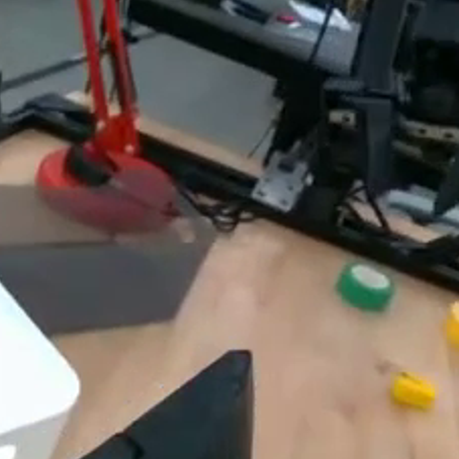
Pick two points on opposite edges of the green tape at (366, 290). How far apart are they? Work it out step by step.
Physical span ≈ 6.0 cm
Opposite edges: (339, 275), (390, 300)
Span in the image = sqrt((390 - 339)^2 + (300 - 275)^2) = 57 px
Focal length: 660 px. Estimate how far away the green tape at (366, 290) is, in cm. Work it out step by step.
Depth = focal length * physical span / span in the image = 660 * 6.0 / 57 = 69.5 cm
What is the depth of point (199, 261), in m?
0.535
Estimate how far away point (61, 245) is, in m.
0.595
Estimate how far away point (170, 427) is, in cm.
7.6
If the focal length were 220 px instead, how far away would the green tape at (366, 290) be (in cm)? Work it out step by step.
Depth = focal length * physical span / span in the image = 220 * 6.0 / 57 = 23.2 cm
